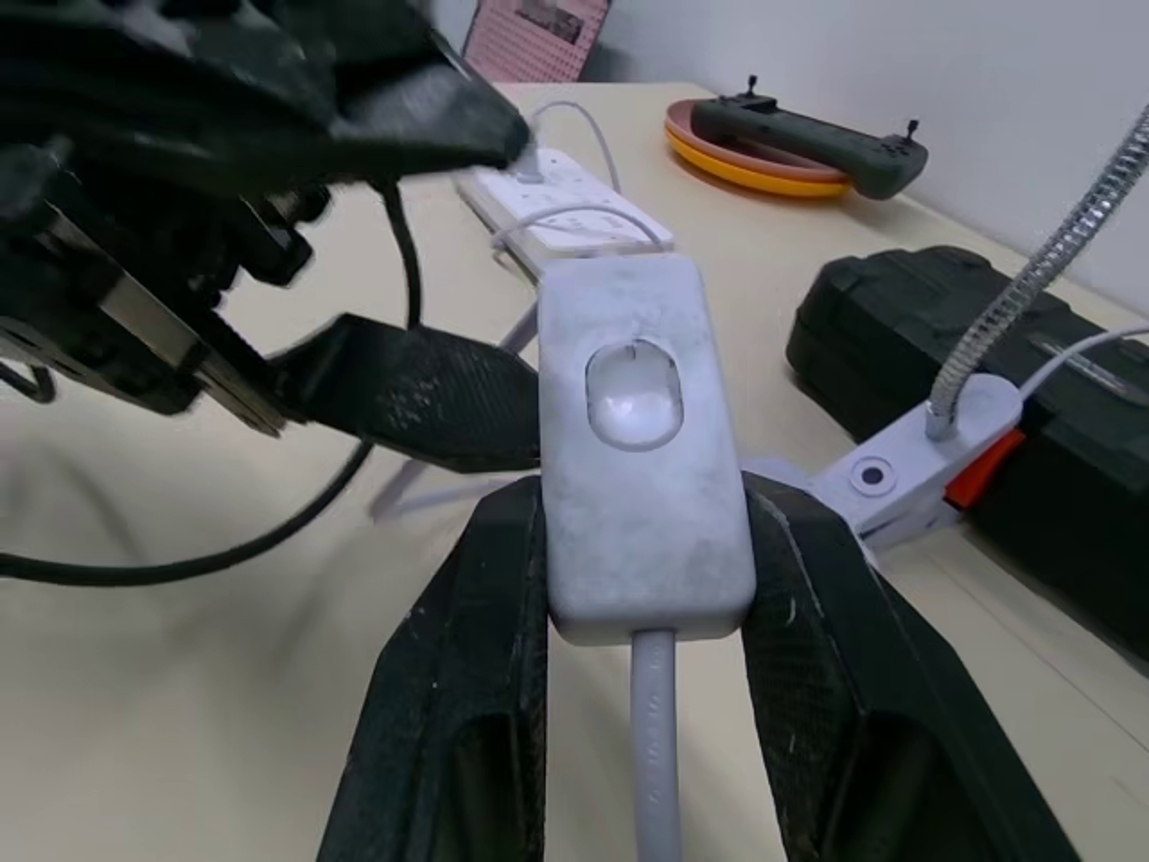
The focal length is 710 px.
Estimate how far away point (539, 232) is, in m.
0.437
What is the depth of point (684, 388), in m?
0.092
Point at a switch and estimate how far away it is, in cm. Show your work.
Location: (632, 442)
Opposite edges: (543, 454), (733, 443)
Size in pixels = √((733 - 543)² + (454 - 443)²) = 190 px
True size ≈ 2.4 cm
Distance = focal length · true size / size in pixels = 710 · 2.4 / 190 = 9.0 cm
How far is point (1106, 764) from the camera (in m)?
0.244
